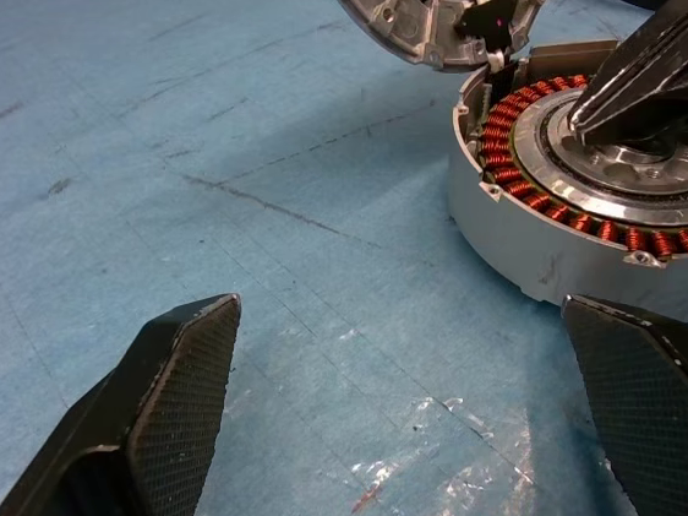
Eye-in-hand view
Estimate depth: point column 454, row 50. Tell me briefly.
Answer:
The depth of point column 454, row 50 is 14.7 cm.
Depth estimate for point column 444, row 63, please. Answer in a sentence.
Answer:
From the look of it, point column 444, row 63 is 14.7 cm from the camera.
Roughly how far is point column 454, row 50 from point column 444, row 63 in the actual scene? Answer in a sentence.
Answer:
The 3D distance between point column 454, row 50 and point column 444, row 63 comes to 0.5 cm.
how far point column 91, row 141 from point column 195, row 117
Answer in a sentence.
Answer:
The vector from point column 91, row 141 to point column 195, row 117 has a length of 4.0 cm.
